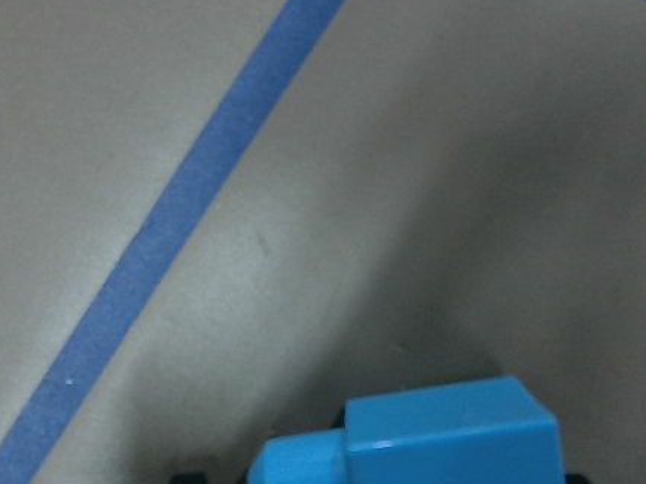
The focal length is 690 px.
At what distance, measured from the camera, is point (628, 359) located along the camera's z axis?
15.3 centimetres

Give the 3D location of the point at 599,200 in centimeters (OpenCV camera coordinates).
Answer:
(6.1, -0.9, 15.1)

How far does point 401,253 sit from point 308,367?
0.032 metres

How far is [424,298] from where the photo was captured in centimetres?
15.1

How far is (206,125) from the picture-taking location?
0.148 metres

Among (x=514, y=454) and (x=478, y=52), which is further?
(x=478, y=52)

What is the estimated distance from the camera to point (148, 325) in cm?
15.0

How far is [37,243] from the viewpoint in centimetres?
14.9

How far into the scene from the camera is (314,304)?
151mm

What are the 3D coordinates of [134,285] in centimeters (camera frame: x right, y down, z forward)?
(-4.1, 0.9, 15.0)

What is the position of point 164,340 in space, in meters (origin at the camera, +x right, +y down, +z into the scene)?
(-0.035, 0.021, 0.151)

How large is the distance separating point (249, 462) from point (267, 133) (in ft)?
0.238

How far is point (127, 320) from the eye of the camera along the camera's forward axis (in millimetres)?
150

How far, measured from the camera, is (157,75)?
148 millimetres

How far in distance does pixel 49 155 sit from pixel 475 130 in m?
0.091

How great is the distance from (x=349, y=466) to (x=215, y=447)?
0.137 ft

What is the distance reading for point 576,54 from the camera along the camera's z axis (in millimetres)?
149

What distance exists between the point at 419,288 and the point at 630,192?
5.1 cm

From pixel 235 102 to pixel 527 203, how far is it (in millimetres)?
67

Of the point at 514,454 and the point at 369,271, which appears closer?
the point at 514,454
